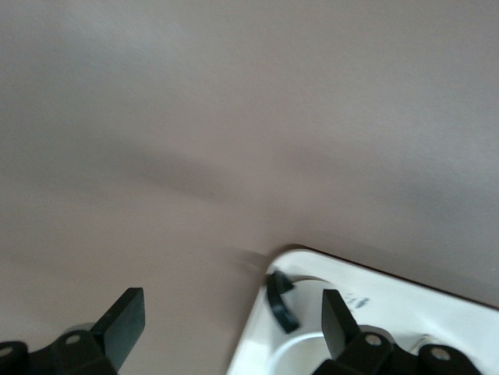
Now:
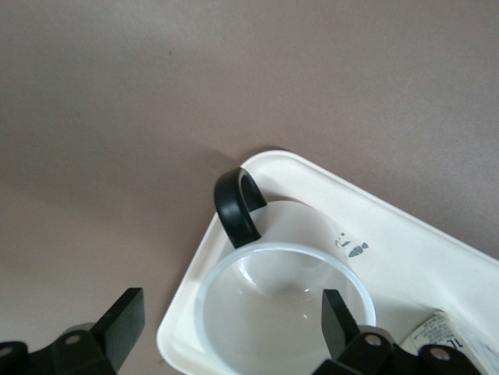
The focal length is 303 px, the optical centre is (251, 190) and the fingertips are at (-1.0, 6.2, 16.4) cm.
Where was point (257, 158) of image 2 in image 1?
[283, 256]
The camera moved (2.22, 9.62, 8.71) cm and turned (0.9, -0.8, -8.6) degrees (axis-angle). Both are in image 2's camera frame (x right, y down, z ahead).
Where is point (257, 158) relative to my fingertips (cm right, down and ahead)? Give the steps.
In image 1: (283, 256)
Lens distortion: small
Without the rotation = (283, 256) rotated by (-0.9, 0.8, 8.6) degrees = (277, 265)
Shift in y = 265 − 158 = 107 px
Pixels from centre = 265 − 190 = 75 px
Depth = (focal length × move down − pixels from centre × move ahead) ÷ shift = (303 × 9.62 − 75 × 8.71) ÷ 107 = (2914.86 − 653.25) ÷ 107 = 2261.61 ÷ 107 = 21.1 cm
Right of the camera = (x − centre x) × depth ÷ focal length = (257 − 251) × 21.1 ÷ 303 = 0.4 cm
Down from the camera = (y − centre y) × depth ÷ focal length = (158 − 190) × 21.1 ÷ 303 = -2.2 cm
From the fingertips = (right, down, depth) − fingertips = (0.4, -2.2, 21.1) − (-1.0, 6.2, 16.4) = (1.4, -8.4, 4.7) cm
Between the fingers? no
